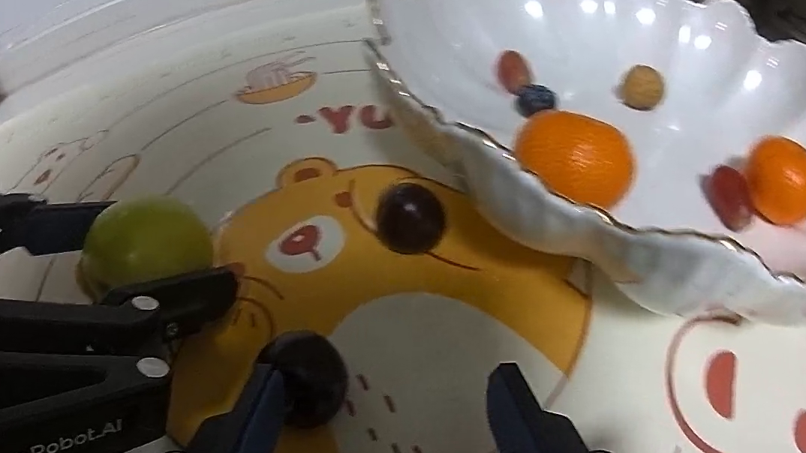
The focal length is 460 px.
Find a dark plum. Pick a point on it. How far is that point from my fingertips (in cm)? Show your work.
Where the fingertips would meet: pixel (386, 379), depth ≈ 12.9 cm
Dark plum: pixel (308, 376), depth ≈ 12.6 cm
Forward = object depth − fingertip depth = 12.6 − 12.9 = -0.3 cm
Right of the fingertips ≈ -2.2 cm
Down from the fingertips ≈ -0.1 cm
Straight-line distance = √(forward² + right² + down²) = √((-0.3)² + (-2.2)² + (-0.1)²) = 2.2 cm
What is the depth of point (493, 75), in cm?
24.5
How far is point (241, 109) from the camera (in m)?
0.26
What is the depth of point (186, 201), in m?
0.21
